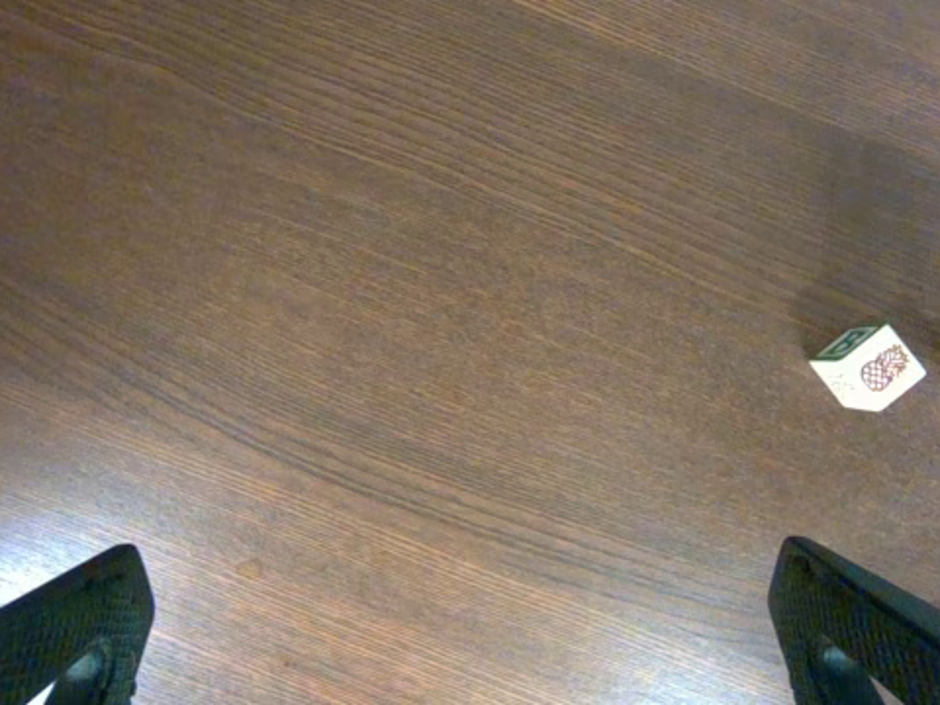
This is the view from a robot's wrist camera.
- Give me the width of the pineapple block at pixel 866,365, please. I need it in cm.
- 3.9 cm
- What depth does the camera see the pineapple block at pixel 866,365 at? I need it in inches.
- 11.7 in
